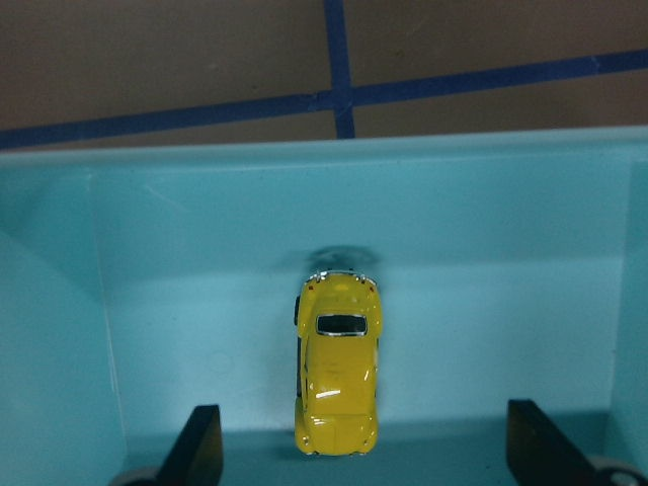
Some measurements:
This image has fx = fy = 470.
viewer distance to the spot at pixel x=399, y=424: 27.5 centimetres
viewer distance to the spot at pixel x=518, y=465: 13.8 centimetres
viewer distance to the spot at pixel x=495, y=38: 25.6 centimetres
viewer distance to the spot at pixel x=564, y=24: 25.5 centimetres
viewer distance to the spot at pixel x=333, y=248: 25.9 centimetres
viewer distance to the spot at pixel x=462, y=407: 27.3 centimetres
